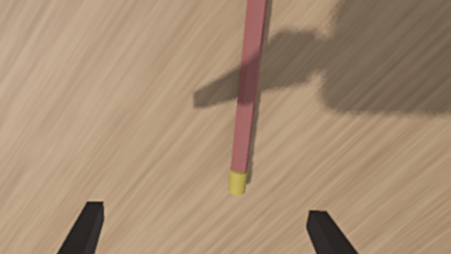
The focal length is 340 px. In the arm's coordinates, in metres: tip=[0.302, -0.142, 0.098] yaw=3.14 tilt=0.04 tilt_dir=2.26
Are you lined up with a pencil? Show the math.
Pencil: pixel (255, 23)
Going straight down, the gripper lands at: (195, 127)
Offset right in the picture ≈ 0.021 m
Offset up in the picture ≈ 0.054 m
Picture right, in the arm's axes = (cos(yaw), sin(yaw)) = (cos(3.14), sin(3.14)) = (-1.000, 0.002)
Picture up, in the arm's axes = (-sin(yaw), cos(yaw)) = (-0.002, -1.000)
Move = offset right * picture right + offset up * picture up = 0.021 * (-1.000, 0.002) + 0.054 * (-0.002, -1.000) = (-0.021, -0.054) m
Target = tip + move = (0.302, -0.142) + (-0.021, -0.054) = (0.281, -0.196) m
Length of the move = sqrt((-0.021)^2 + (-0.054)^2) = 0.058 m
Lined up (within 0.02 m)? 0.058 >= 0.02, so no
